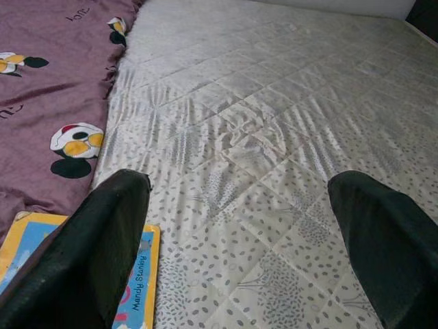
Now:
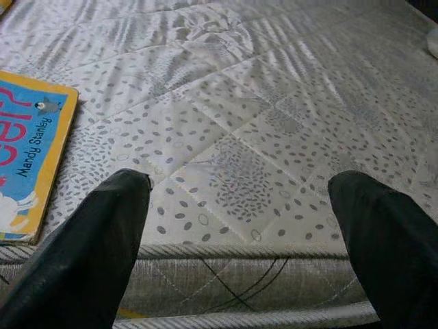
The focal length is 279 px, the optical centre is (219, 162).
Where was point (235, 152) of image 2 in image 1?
[275, 269]
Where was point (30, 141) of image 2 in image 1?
[136, 279]
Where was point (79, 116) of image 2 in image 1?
[161, 246]
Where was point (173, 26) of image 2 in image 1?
[219, 134]
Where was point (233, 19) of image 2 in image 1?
[267, 114]
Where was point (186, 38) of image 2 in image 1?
[230, 145]
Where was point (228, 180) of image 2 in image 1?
[271, 298]
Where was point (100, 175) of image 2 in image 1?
[182, 301]
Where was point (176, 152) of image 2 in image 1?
[232, 274]
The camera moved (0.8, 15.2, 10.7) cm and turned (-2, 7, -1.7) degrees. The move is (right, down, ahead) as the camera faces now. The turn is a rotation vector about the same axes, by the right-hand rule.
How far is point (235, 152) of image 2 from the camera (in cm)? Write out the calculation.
Match in image 1: (275, 269)
Lens distortion: small
With the camera's turn undone = (275, 269) rotated by (2, -7, 1.7) degrees = (237, 257)
Shift in y = 257 - 152 = 105 px
Pixels from centre = 257 - 162 = 95 px
Depth = (focal length * move down - pixels from centre * move ahead) / shift = (279 * 15.2 - 95 * 10.7) / 105 = (4240.8 - 1016.5) / 105 = 3224.3 / 105 = 30.7 cm
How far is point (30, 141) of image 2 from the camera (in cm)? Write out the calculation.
Match in image 1: (136, 279)
Lens distortion: small
With the camera's turn undone = (136, 279) rotated by (2, -7, 1.7) degrees = (95, 270)
Shift in y = 270 - 141 = 129 px
Pixels from centre = 270 - 162 = 108 px
Depth = (focal length * move down - pixels from centre * move ahead) / shift = (279 * 15.2 - 108 * 10.7) / 129 = (4240.8 - 1155.6) / 129 = 3085.2 / 129 = 23.9 cm
